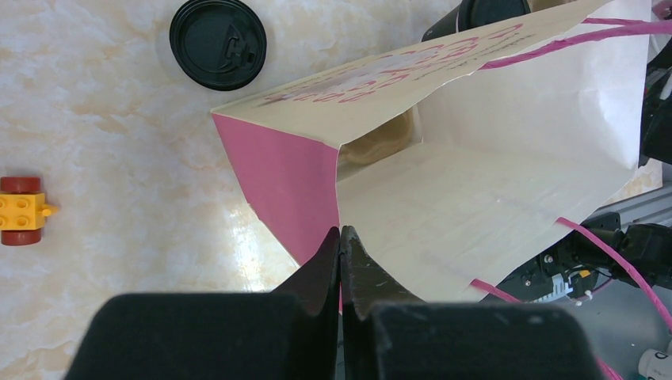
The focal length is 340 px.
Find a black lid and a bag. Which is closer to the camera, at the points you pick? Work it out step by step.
Black lid: pixel (218, 35), depth ≈ 35.1 cm
Bag: pixel (514, 138), depth ≈ 30.0 cm
Comparison: 30.0 < 35.1
Closer to the camera: bag
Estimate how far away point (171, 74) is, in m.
0.36
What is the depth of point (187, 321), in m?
0.03
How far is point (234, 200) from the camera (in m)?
0.39
